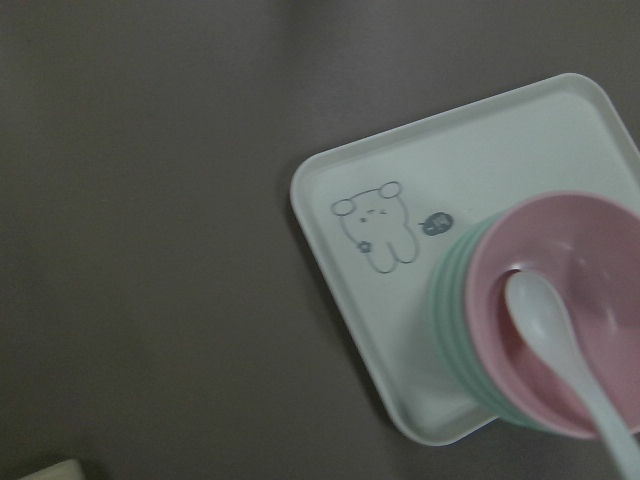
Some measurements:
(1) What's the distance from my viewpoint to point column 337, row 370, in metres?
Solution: 0.323m
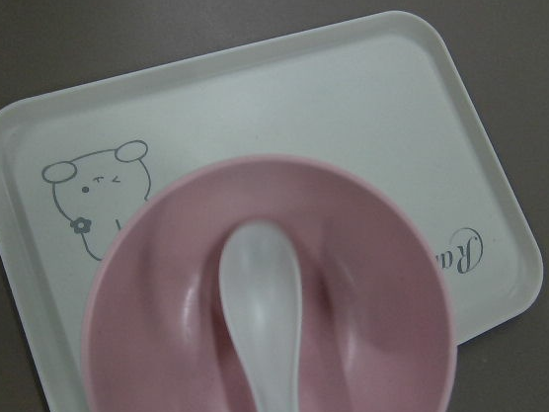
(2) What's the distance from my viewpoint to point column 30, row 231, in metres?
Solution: 0.250m
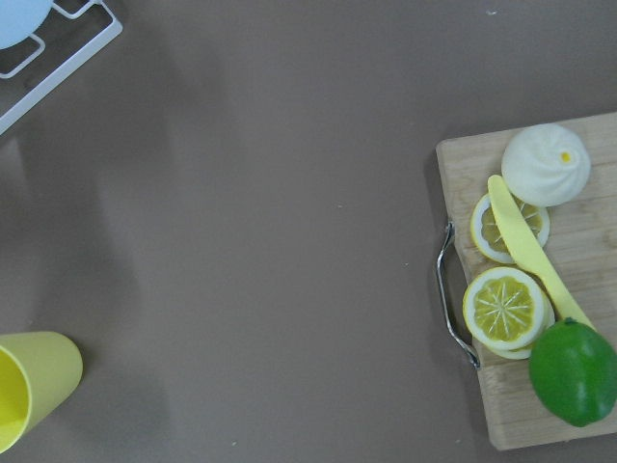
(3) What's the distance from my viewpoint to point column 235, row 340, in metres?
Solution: 0.355m
